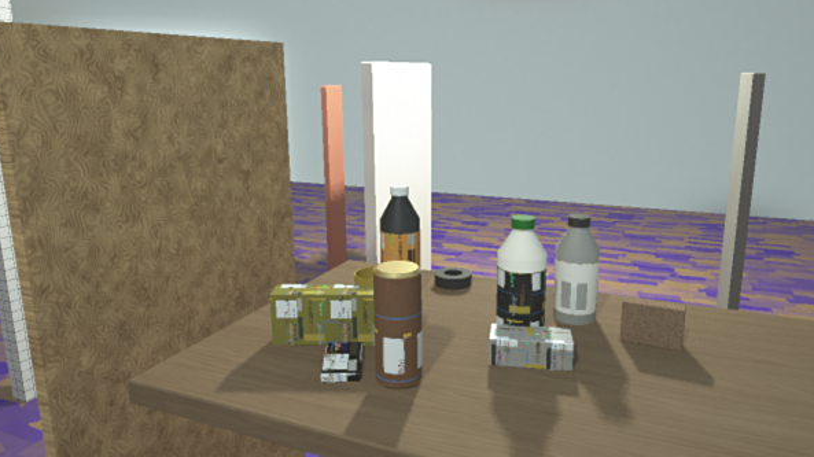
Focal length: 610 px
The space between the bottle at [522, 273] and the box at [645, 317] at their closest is 9.6 cm.
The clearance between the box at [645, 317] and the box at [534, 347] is 8.4 cm.
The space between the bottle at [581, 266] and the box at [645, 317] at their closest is 4.8 cm.
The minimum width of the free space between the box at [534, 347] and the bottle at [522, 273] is 2.2 cm.
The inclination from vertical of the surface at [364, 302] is 1°.
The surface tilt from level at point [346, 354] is 0°.
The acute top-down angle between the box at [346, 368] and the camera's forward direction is 2°.
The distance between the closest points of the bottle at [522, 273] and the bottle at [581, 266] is 4.1 cm.
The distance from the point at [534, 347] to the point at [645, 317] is 16.5 cm.
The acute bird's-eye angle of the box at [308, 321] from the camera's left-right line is 3°.
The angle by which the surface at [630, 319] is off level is 90°.
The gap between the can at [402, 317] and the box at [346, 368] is 1.8 cm.
